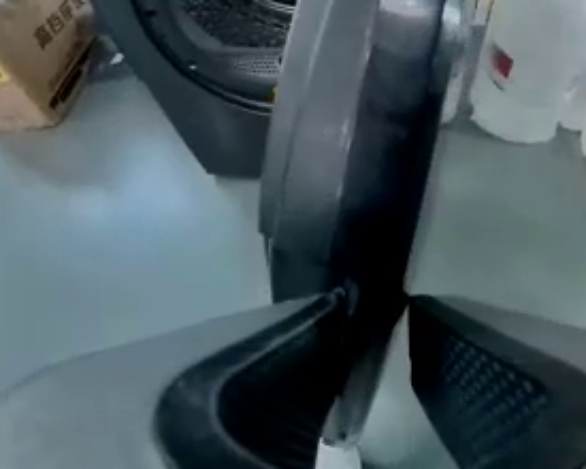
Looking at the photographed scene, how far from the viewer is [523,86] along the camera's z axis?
0.564 m

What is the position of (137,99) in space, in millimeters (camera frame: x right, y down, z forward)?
(-575, -446, 1071)

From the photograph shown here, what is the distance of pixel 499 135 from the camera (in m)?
0.728

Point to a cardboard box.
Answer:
(18, 39)

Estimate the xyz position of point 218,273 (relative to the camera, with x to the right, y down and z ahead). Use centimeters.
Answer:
(-17.4, 9.4, 79.0)

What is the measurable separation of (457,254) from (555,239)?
0.904 ft

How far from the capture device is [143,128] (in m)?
1.007

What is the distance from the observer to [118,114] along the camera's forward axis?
3.477 ft

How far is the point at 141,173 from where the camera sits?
0.941m

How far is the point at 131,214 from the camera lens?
895 mm

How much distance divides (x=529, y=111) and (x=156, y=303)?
102.2cm

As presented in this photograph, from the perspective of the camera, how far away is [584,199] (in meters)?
0.663

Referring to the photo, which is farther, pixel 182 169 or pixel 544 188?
pixel 182 169

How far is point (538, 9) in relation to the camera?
1.357 feet

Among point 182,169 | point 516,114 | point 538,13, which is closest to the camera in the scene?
point 538,13

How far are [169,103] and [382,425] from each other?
2.519ft

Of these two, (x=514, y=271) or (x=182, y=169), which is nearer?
(x=514, y=271)

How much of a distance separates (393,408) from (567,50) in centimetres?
84.2
